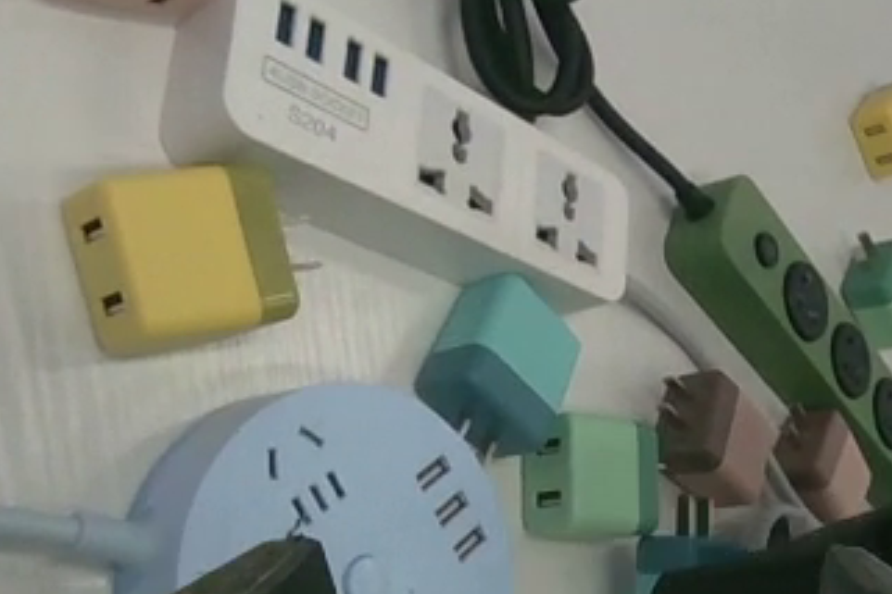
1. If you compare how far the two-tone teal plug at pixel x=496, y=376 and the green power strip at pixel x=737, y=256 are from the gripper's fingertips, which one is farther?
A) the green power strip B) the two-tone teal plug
A) the green power strip
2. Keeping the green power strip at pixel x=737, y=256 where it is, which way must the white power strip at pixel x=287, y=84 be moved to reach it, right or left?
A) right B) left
A) right
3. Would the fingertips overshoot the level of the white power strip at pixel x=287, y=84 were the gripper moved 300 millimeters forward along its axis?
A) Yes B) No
A) Yes
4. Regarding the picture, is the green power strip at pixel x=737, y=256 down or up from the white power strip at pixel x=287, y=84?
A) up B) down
B) down
